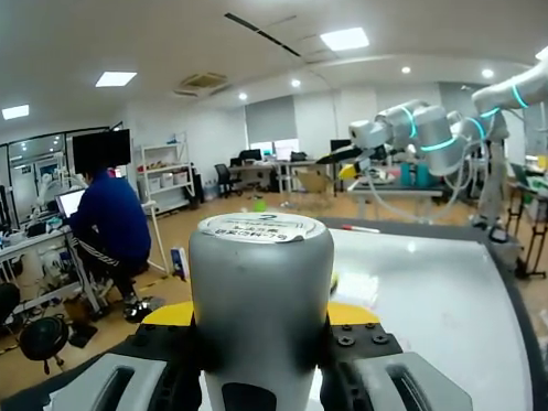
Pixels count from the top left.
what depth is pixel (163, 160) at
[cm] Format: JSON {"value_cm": 459.4}
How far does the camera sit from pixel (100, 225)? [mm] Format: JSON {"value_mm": 1150}
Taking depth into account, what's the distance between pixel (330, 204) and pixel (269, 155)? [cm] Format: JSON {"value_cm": 232.8}
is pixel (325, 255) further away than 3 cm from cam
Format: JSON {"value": true}
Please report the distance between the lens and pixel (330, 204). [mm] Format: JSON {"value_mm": 4329}
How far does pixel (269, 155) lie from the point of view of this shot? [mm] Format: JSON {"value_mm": 5903}
